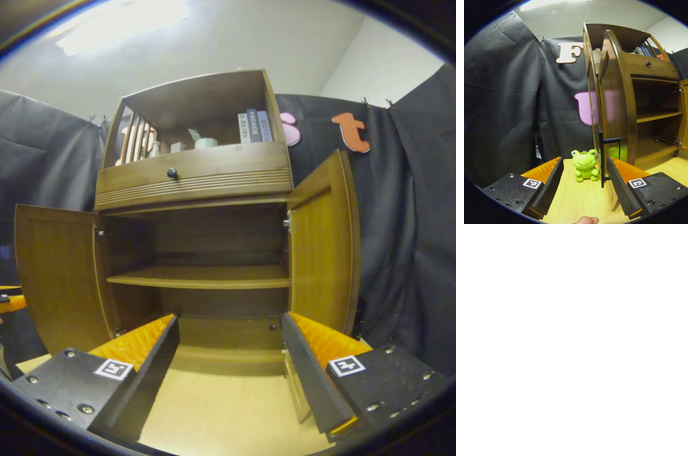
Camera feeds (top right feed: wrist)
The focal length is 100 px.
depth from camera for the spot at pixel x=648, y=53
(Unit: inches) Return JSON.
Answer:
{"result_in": 20.5}
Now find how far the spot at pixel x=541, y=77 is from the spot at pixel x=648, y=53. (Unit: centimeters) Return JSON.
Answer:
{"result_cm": 91.7}
